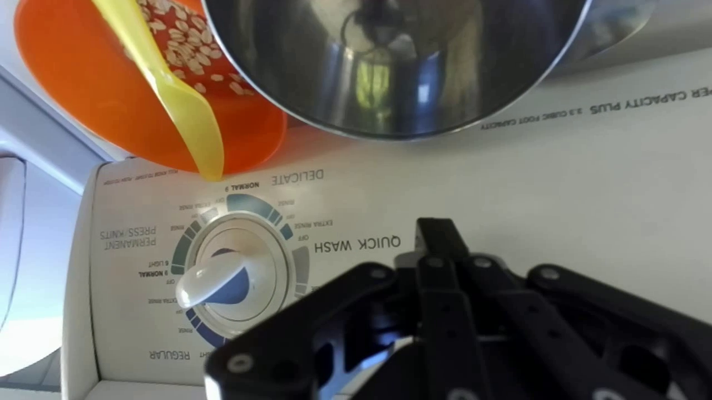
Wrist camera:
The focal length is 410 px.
**distance the yellow plastic utensil seen at (x=189, y=119) and the shiny stainless-steel bowl seen at (x=400, y=83)
(in meters) Tell me briefly.**
Roughly 0.104 m.

**Compute the depth of the yellow plastic utensil seen at (x=189, y=119) in camera coordinates. (in meters) Tell me briefly.**
It's about 0.198 m away.

**Estimate how far from the lens the orange plastic bowl seen at (x=84, y=100) is. (in meters) Tell me briefly.**
Depth: 0.212 m.

**Need depth of the blue-marked pointer seen at (x=233, y=278) from the camera. (in meters) Tell me briefly.**
Around 0.210 m.

**Tell me the distance between the camera and the shiny stainless-steel bowl seen at (x=400, y=83). (in meters) Tell me briefly.**
Somewhere near 0.167 m.

**So how far away from us is point (x=129, y=63) in this picture? (in meters) Tell me briefly.**
The depth is 0.231 m.

